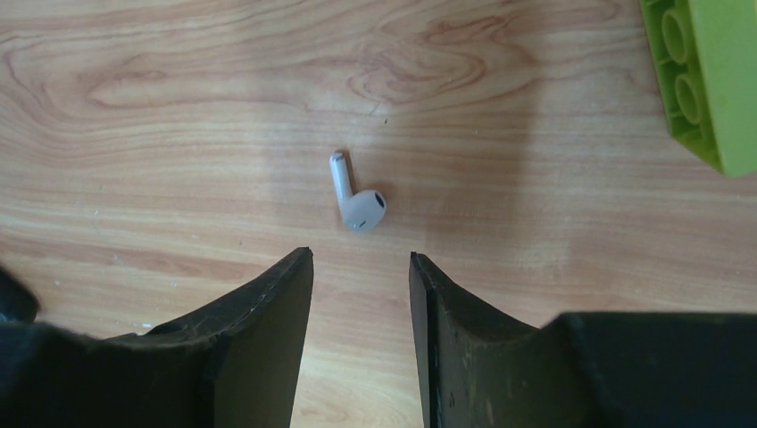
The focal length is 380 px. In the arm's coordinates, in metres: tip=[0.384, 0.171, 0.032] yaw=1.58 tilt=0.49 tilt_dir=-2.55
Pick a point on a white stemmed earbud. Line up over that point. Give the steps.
White stemmed earbud: pixel (363, 205)
Where the gripper would land: (371, 237)
Gap right in the image ~ 0.000 m
Gap up in the image ~ 0.019 m
Image right, in the arm's axes = (cos(yaw), sin(yaw)) = (cos(1.58), sin(1.58)) = (-0.009, 1.000)
Image up, in the arm's axes = (-sin(yaw), cos(yaw)) = (-1.000, -0.009)
Move = gap right * image right + gap up * image up = 0.000 * (-0.009, 1.000) + 0.019 * (-1.000, -0.009) = (-0.019, 0.000) m
Goal = tip + move = (0.384, 0.171) + (-0.019, 0.000) = (0.365, 0.171) m
Length of the move = sqrt((-0.019)**2 + 0.000**2) = 0.019 m
Lined up to begin with (within 0.02 m)? 0.019 < 0.02, so yes
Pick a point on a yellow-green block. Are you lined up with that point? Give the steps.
Yellow-green block: pixel (700, 30)
Where the gripper would land: (371, 237)
Gap right in the image ~ 0.082 m
Gap up in the image ~ 0.081 m
Image right, in the arm's axes = (cos(yaw), sin(yaw)) = (cos(1.58), sin(1.58)) = (-0.009, 1.000)
Image up, in the arm's axes = (-sin(yaw), cos(yaw)) = (-1.000, -0.009)
Move = gap right * image right + gap up * image up = 0.082 * (-0.009, 1.000) + 0.081 * (-1.000, -0.009) = (-0.082, 0.081) m
Goal = tip + move = (0.384, 0.171) + (-0.082, 0.081) = (0.302, 0.252) m
Length of the move = sqrt((-0.082)**2 + 0.081**2) = 0.115 m
Lined up (within 0.02 m)? 0.115 >= 0.02, so no
